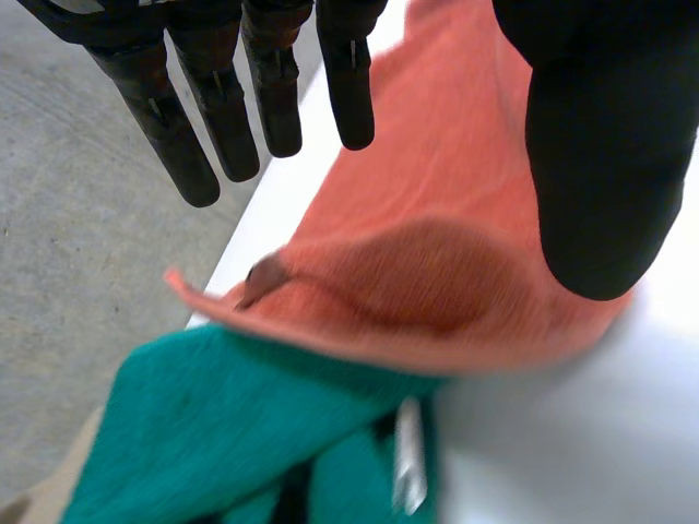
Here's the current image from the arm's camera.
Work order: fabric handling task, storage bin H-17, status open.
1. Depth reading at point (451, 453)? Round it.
About 0.19 m.
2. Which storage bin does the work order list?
The work order lists storage bin H-17.
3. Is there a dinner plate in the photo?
No, there is no dinner plate in view.
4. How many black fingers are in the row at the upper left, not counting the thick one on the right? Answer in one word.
Four
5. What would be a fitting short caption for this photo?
Robot hand above colorful fabric
